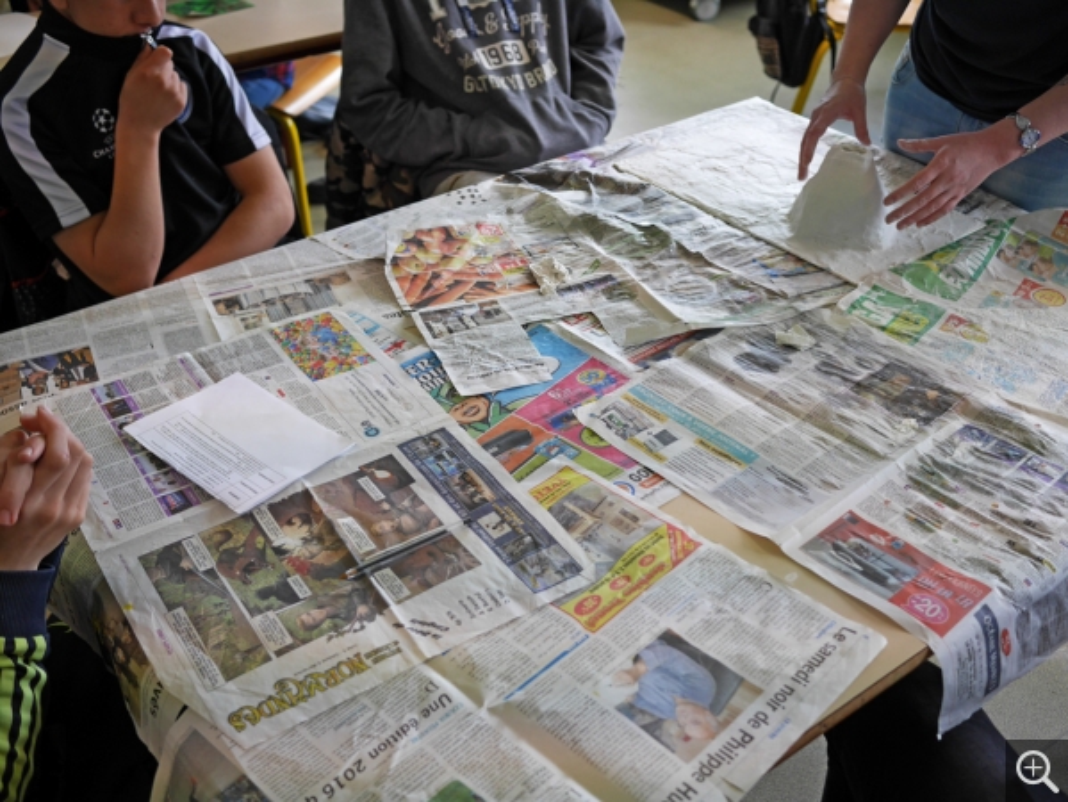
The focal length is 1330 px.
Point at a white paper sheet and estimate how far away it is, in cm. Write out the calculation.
Location: (238, 442)
Opposite edges: (127, 428), (346, 450)
Size in the image = √((346 - 127)² + (450 - 428)²) = 220 px
Physical size ≈ 19.0 cm
Depth = focal length × physical size / size in the image = 1330 × 19.0 / 220 = 114.9 cm
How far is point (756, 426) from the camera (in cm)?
118.6
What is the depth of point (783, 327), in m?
1.304
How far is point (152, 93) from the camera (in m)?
1.381
